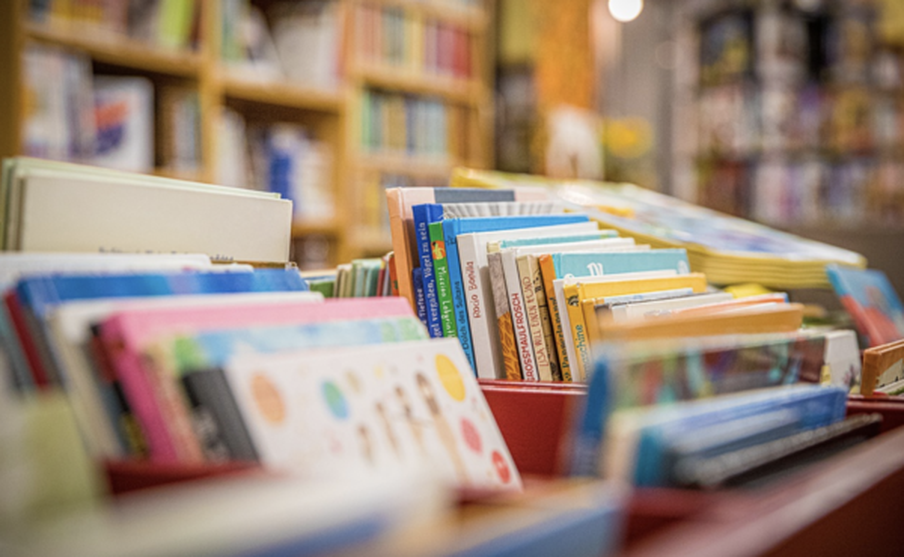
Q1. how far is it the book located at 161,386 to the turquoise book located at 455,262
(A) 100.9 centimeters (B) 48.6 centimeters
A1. (B)

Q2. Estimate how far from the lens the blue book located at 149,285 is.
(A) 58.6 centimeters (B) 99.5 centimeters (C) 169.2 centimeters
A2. (B)

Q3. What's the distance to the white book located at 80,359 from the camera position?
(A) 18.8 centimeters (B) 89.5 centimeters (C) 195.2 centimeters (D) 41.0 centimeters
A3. (B)

